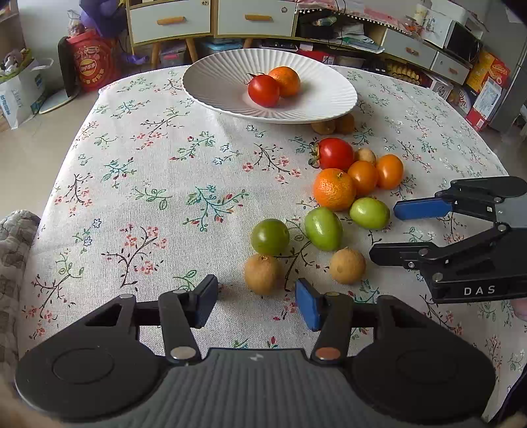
Would the small brownish fruit at (262, 271) need a longer hook than the red tomato at (264, 90) to pull it in to the camera?
No.
If an editor dragged the two together until they overlapped, respecting occlusion by depth, which of the small brownish fruit at (262, 271) or the red tomato at (264, 90) would get covered?
The red tomato.
